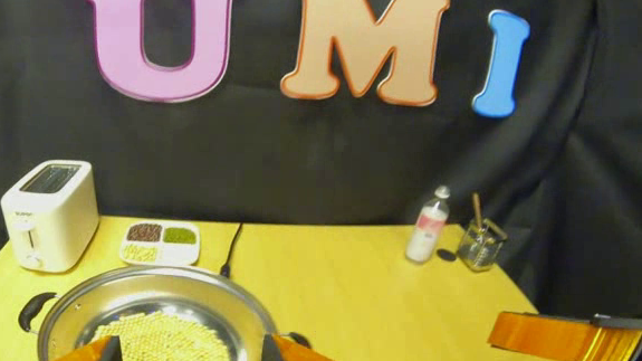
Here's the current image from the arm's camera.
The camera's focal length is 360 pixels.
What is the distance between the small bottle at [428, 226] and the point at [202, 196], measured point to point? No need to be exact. Close to 486 mm.
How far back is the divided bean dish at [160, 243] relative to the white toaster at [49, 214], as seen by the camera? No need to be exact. Something like 201 mm.
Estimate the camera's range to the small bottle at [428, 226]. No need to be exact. Roughly 725 mm.
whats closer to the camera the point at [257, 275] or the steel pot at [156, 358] The closer one is the steel pot at [156, 358].
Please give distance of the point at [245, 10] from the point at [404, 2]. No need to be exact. Approximately 321 mm.
